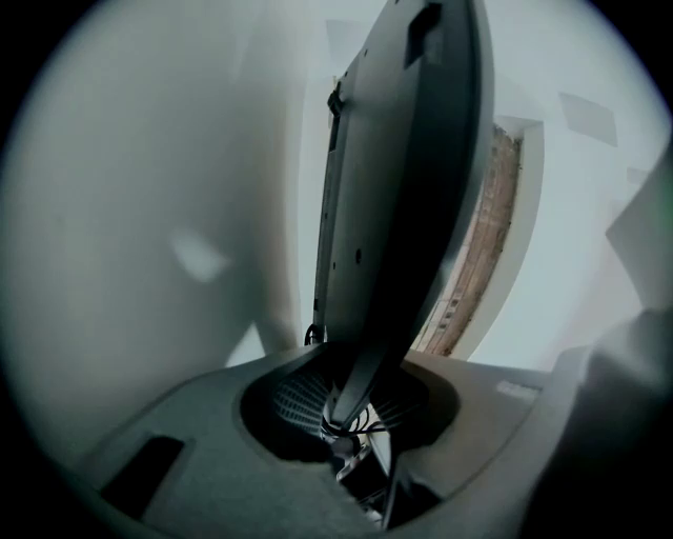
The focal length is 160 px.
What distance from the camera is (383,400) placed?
0.07 m

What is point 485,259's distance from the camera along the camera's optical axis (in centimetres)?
54.4

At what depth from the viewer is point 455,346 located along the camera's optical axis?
28.32 inches

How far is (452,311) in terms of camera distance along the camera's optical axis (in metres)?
0.65

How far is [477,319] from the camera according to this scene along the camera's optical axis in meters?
0.59

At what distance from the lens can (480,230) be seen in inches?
19.58

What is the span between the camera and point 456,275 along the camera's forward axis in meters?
0.58

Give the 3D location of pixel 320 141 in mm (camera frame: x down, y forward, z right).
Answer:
(-268, 281, -39)

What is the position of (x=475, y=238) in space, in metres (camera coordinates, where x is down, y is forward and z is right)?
(-0.121, 0.512, 0.547)

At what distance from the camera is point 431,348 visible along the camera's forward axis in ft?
2.51

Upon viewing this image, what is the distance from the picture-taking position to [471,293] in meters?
0.61
